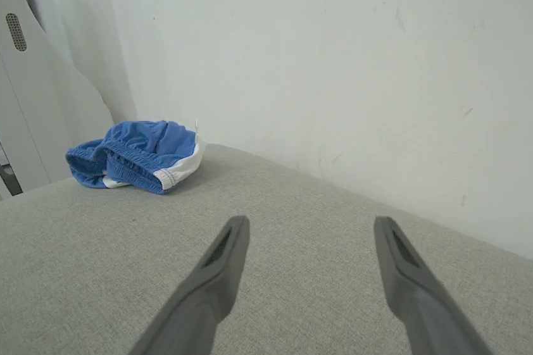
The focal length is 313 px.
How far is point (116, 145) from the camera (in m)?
0.39
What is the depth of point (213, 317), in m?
0.08
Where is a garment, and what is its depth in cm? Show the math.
Position in the image: (135, 155)
Endpoints: (70, 148), (201, 161)
Apparent size = √((201 - 70)² + (161 - 148)²) = 132 px
True size ≈ 17.4 cm
Depth = focal length · true size / apparent size = 313 · 17.4 / 132 = 41.3 cm
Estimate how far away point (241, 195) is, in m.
0.41
